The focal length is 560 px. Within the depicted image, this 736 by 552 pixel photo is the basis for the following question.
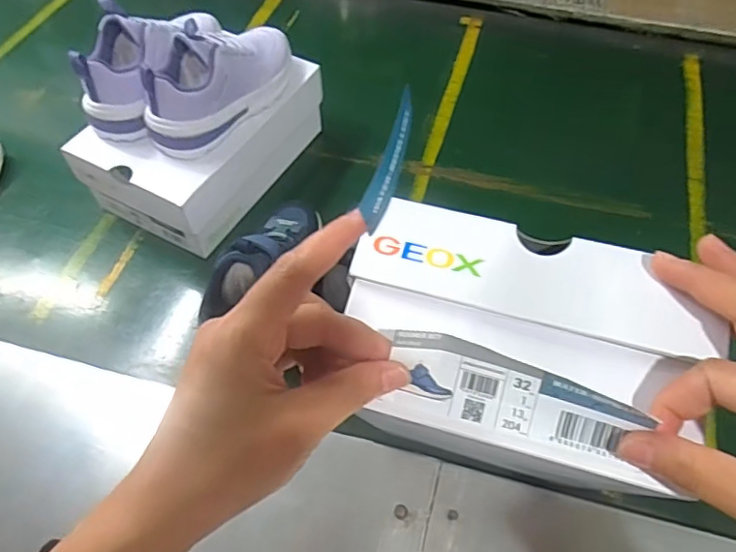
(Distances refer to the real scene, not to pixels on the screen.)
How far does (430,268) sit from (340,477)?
27.2 centimetres

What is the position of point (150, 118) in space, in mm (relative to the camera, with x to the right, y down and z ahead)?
(-222, -161, 577)

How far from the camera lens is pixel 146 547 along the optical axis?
8.88 inches

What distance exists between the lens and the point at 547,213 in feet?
2.17

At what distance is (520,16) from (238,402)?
90.1 cm

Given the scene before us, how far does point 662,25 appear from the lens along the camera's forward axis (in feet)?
2.94

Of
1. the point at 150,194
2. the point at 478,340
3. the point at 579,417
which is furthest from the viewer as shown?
the point at 150,194

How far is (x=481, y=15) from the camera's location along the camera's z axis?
925 mm

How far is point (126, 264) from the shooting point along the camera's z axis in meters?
0.66

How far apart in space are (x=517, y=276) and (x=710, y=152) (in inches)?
25.71

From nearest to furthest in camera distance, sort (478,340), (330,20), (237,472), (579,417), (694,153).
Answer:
(237,472) < (579,417) < (478,340) < (694,153) < (330,20)

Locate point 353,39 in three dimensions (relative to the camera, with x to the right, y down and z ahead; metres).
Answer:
(-0.028, -0.484, 1.144)

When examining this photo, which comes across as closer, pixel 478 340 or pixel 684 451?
pixel 684 451

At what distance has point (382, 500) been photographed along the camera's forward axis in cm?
47.9

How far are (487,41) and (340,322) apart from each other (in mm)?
793

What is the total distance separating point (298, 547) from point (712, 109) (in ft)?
2.71

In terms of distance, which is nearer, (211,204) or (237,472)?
(237,472)

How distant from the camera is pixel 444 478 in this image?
48.7cm

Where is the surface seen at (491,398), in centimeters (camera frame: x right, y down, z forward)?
(6.0, 5.9, 26.7)

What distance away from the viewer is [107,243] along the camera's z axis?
67.3cm

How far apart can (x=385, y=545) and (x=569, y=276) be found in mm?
298

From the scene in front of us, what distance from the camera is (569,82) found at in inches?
34.68

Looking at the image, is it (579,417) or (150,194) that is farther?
(150,194)
